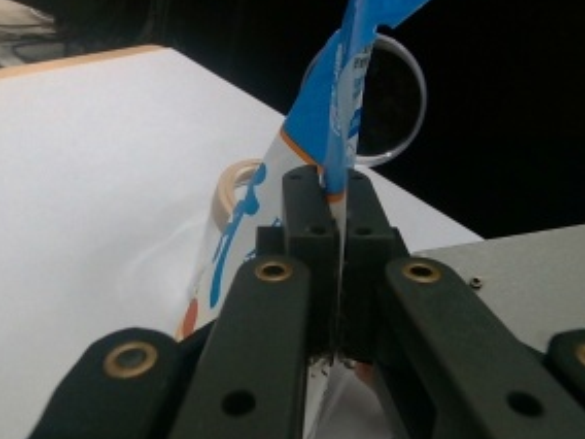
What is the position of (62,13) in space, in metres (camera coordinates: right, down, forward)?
(-0.921, -0.827, 1.770)

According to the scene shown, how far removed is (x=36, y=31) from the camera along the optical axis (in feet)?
6.263

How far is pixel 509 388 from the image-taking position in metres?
0.053

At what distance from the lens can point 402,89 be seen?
268 mm

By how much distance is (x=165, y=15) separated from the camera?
1.486 metres

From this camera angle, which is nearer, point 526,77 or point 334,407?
point 334,407

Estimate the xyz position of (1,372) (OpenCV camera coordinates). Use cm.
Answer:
(-15.1, 7.9, 23.1)

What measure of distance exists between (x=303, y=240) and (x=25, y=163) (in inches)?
13.35

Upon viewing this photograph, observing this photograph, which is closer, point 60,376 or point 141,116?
point 60,376

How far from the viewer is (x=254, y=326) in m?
0.064

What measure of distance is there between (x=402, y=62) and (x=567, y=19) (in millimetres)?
793

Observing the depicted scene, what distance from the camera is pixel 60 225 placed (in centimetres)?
31.3

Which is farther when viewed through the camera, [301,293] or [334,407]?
[334,407]

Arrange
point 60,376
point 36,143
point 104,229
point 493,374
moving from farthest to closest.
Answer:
point 36,143 → point 104,229 → point 60,376 → point 493,374

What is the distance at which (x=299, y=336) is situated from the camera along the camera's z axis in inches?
2.46

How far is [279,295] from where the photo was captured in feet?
0.234

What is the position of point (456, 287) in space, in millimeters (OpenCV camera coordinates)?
(27, 11, 73)

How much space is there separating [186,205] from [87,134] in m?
0.118

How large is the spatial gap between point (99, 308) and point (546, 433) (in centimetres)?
27.4

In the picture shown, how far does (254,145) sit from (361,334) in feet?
1.326

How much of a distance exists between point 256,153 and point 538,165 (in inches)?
31.85

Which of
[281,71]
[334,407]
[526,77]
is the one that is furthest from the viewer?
[281,71]

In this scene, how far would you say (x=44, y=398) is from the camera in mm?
229
